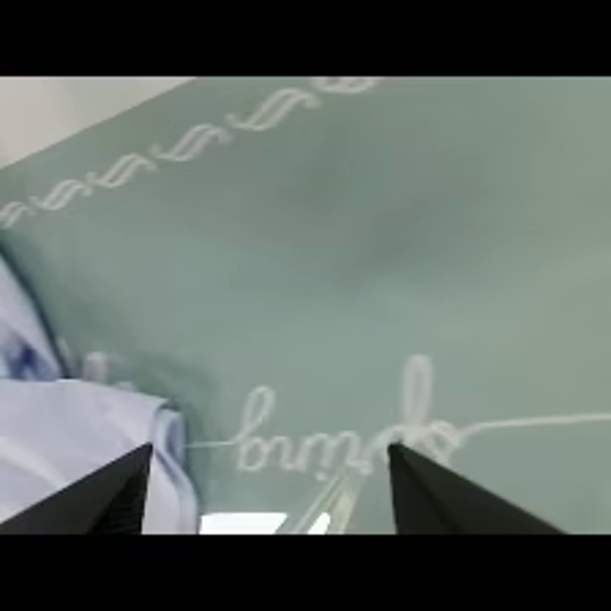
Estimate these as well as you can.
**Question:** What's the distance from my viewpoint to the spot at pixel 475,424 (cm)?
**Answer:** 22.0 cm.

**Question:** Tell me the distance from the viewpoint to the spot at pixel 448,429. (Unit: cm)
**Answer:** 22.6 cm.

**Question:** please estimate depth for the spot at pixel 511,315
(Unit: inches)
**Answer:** 7.9 in.

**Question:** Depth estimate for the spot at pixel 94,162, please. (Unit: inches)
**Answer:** 10.2 in.

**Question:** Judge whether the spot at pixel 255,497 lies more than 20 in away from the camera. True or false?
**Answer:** False.

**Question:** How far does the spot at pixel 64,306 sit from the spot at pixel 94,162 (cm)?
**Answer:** 7.4 cm.

